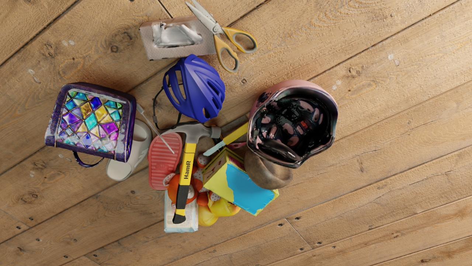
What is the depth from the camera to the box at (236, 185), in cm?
104.8
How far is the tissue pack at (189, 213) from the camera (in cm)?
115.5
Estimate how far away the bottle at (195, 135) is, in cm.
103.3
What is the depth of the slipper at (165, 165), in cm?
107.2
